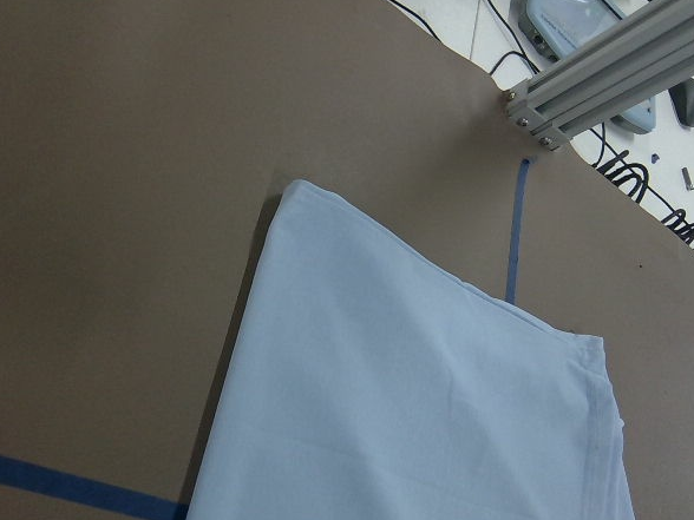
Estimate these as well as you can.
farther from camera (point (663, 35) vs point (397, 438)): point (663, 35)
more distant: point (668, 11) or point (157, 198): point (668, 11)
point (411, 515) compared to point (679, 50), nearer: point (411, 515)
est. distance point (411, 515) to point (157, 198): 9.1 inches
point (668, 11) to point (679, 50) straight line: 1.2 inches
